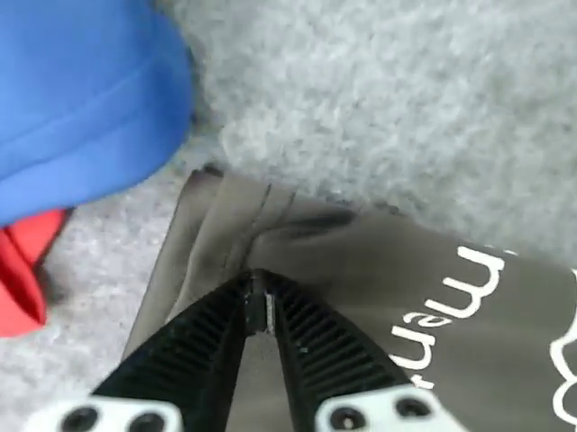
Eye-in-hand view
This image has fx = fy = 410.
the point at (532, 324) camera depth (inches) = 5
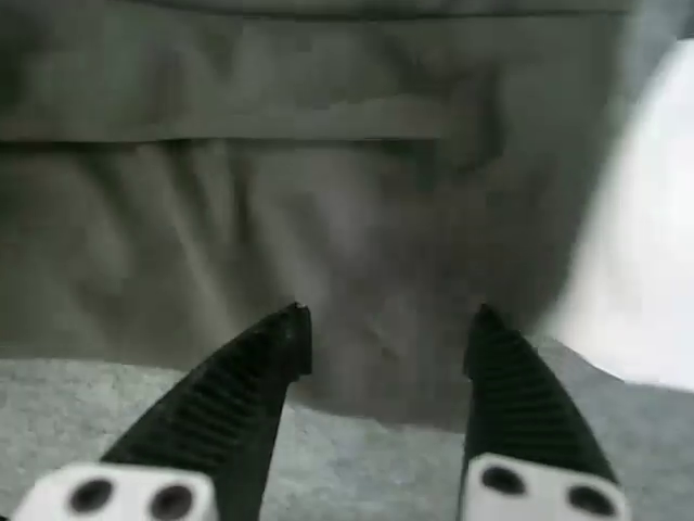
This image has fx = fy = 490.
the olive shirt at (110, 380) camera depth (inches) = 7
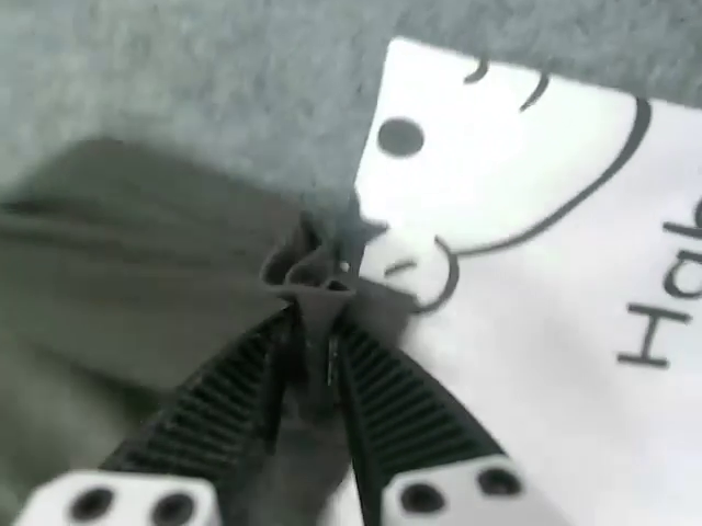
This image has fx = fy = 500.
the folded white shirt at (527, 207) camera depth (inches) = 5
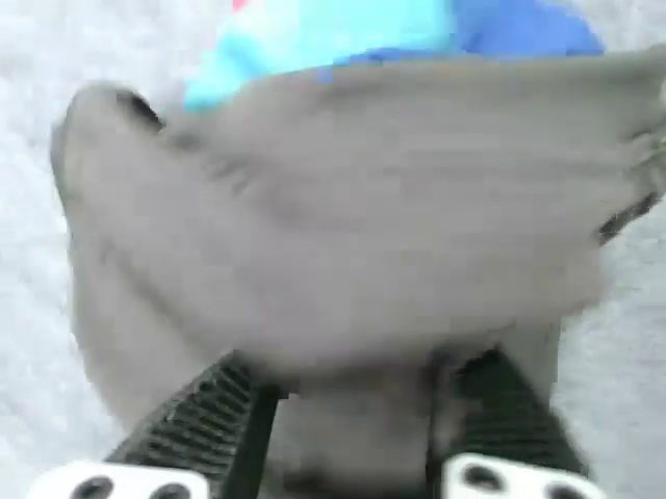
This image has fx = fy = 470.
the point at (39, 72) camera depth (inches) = 8
